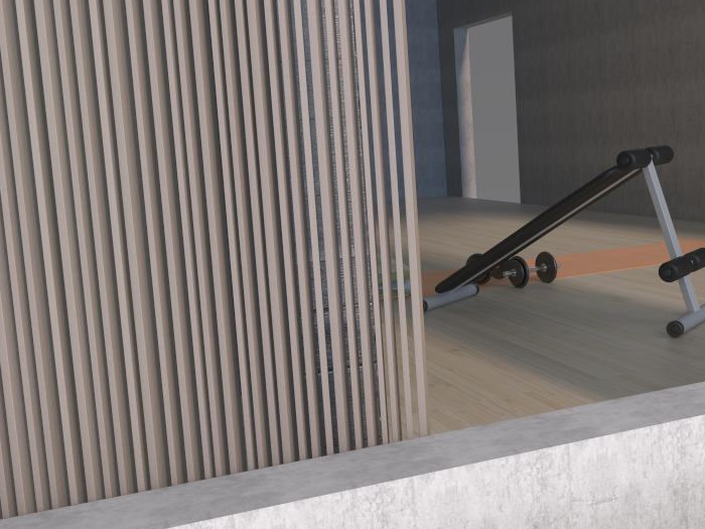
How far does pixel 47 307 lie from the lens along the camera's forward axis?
164 cm

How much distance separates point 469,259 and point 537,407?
221cm

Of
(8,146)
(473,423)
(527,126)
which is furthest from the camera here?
(527,126)

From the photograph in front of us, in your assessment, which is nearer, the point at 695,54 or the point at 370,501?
the point at 370,501

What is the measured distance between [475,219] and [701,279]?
381 centimetres

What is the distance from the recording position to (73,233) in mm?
1618

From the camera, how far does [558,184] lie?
8945 millimetres

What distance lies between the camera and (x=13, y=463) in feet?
5.32

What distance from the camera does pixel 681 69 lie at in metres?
7.02

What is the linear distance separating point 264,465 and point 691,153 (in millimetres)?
6131

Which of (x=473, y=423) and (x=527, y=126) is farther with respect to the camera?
(x=527, y=126)

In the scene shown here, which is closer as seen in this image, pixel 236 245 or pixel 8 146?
pixel 8 146

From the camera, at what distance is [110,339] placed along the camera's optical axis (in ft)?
5.40

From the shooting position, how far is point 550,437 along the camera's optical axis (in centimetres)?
179

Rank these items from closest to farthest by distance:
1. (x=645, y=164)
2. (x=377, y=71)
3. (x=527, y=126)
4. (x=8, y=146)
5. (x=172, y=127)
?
(x=8, y=146) → (x=172, y=127) → (x=377, y=71) → (x=645, y=164) → (x=527, y=126)

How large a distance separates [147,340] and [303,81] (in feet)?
1.87

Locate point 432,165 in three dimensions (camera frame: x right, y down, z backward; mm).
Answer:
(1025, -1264, -11368)

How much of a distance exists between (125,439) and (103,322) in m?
0.23

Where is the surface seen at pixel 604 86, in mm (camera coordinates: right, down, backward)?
(2292, -1620, -8006)

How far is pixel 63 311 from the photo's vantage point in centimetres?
165

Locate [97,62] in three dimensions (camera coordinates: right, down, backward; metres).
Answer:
(-0.45, -0.36, -1.58)

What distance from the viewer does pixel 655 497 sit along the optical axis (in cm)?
184

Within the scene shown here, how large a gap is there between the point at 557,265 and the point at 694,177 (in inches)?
108
